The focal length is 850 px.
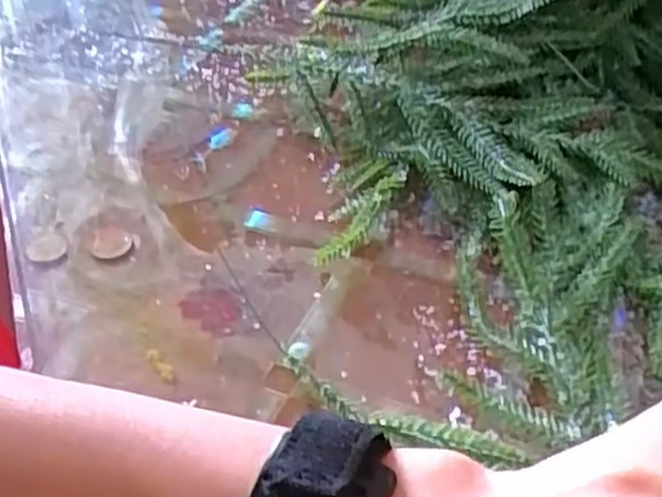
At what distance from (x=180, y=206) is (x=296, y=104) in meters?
0.102

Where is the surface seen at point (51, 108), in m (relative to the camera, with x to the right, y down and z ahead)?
(-0.157, -0.079, 0.477)

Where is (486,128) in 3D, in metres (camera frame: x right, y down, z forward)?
(0.076, -0.059, 0.417)

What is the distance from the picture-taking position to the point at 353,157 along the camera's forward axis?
43.7 centimetres

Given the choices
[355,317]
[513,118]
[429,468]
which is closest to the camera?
[429,468]

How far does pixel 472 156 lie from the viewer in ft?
1.341

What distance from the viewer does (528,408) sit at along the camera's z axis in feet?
1.044

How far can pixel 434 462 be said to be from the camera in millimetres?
242

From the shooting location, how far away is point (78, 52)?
518 mm

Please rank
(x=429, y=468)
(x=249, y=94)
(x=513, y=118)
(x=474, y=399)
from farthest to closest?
(x=249, y=94) > (x=513, y=118) > (x=474, y=399) > (x=429, y=468)

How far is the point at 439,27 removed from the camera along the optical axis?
0.460 m

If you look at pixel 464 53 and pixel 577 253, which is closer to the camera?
pixel 577 253

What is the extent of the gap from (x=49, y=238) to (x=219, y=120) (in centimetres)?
11.9

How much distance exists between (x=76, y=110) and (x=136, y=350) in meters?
0.186

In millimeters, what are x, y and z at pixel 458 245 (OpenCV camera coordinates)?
(58, -1, 384)

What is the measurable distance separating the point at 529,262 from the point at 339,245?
85 millimetres

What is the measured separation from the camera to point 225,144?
45.6 cm

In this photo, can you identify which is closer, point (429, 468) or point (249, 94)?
point (429, 468)

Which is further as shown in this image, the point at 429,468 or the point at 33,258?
the point at 33,258

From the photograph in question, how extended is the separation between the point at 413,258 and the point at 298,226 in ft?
0.187

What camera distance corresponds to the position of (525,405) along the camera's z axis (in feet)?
1.050

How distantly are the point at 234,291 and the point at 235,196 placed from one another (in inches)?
2.51

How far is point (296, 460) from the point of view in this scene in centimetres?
22.5
